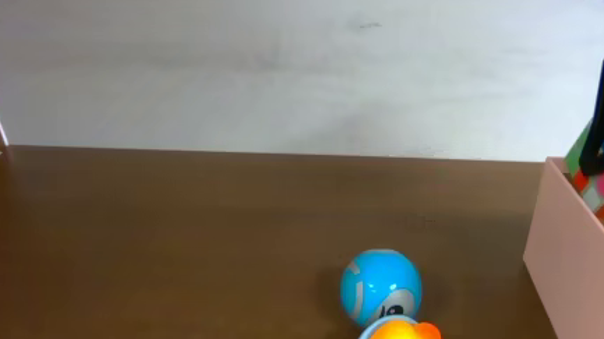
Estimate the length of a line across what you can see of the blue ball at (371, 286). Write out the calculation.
Real size ≈ 5.7 cm
Edge pixels: (341, 292), (419, 278)
Size in pixels = sqrt((419 - 341)^2 + (292 - 278)^2) = 79 px
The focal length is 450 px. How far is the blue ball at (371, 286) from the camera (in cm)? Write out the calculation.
Distance = focal length * real size / size in pixels = 450 * 5.7 / 79 = 32.5 cm
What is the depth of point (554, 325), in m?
0.343
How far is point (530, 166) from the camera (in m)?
0.607
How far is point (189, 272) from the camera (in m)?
0.405
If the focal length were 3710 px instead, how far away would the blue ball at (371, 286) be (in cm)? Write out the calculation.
Distance = focal length * real size / size in pixels = 3710 * 5.7 / 79 = 267.7 cm
